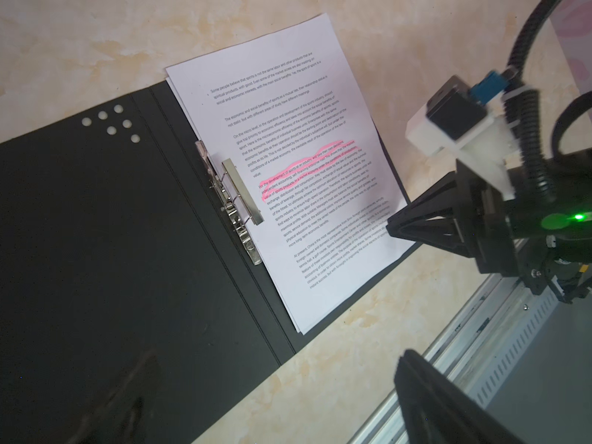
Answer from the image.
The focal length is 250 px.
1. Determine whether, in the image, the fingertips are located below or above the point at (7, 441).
In the image, the fingertips are above the point at (7, 441).
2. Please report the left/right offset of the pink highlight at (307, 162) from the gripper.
Approximately 1.5 inches right.
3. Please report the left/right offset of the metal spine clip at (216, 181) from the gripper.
Approximately 2.4 inches left.
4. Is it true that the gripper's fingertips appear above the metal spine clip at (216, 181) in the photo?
No.
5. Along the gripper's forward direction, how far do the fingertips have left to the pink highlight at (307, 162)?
About 9.2 inches along the axis.
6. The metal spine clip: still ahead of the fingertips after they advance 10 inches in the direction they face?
No.
